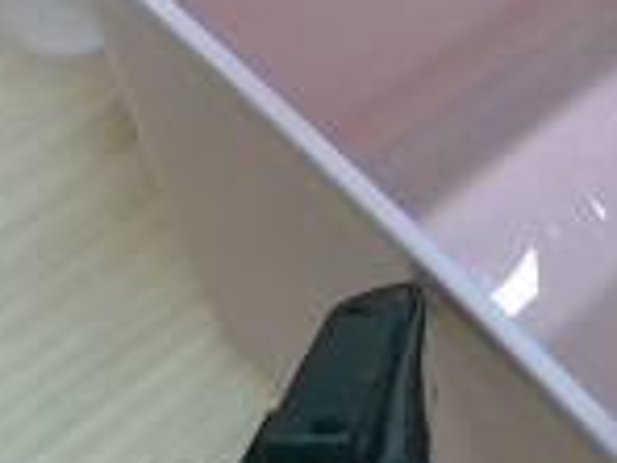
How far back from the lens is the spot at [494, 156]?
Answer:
26.1 cm
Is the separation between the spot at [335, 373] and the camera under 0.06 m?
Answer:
No
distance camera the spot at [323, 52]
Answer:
22.9 cm
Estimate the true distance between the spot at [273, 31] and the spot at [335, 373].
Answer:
14.5 cm
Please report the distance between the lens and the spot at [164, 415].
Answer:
22.2 cm
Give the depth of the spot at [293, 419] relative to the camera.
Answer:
7.5 cm
